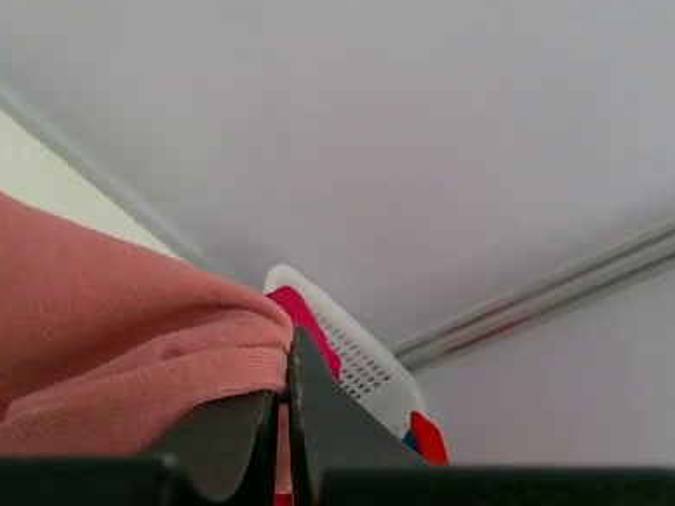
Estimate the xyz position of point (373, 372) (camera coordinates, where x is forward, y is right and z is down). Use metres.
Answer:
(0.752, 0.038, 0.132)

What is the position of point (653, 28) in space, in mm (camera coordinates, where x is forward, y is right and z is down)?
(557, 251, -179)

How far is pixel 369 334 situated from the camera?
2.423 ft

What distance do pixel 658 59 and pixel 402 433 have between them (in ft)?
1.427

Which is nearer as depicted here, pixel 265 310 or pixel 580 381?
pixel 265 310

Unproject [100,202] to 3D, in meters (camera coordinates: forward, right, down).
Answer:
(0.652, -0.232, -0.049)

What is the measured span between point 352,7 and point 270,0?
6.7cm

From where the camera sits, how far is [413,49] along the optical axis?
578mm

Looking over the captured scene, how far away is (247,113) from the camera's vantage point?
0.626m

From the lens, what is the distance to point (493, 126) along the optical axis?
24.50 inches

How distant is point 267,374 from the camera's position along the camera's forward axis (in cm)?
11.2

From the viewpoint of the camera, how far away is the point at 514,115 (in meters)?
0.613

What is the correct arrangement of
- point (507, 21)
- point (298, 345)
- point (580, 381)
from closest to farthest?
point (298, 345) → point (507, 21) → point (580, 381)

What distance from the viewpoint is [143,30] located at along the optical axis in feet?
1.889

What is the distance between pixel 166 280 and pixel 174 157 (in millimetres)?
541

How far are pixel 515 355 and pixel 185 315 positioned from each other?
64.5 centimetres

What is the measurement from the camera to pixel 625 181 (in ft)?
2.146

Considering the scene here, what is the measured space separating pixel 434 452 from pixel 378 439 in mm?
557

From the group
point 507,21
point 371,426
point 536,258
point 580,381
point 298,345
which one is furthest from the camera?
point 536,258

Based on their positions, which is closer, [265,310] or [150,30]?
[265,310]

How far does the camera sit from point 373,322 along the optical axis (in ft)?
2.639

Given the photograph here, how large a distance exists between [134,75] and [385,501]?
0.625 metres

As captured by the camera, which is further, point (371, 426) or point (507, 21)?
point (507, 21)
